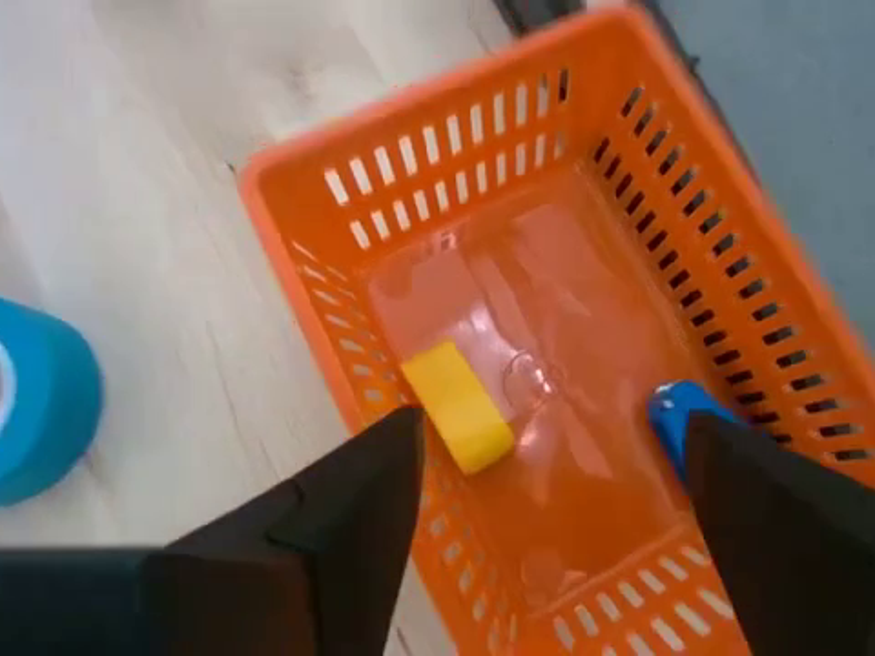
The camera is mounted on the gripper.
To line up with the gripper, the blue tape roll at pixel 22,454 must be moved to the right in this image.
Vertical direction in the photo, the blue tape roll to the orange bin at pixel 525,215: up.
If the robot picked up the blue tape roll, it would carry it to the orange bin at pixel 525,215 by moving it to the right in the frame.
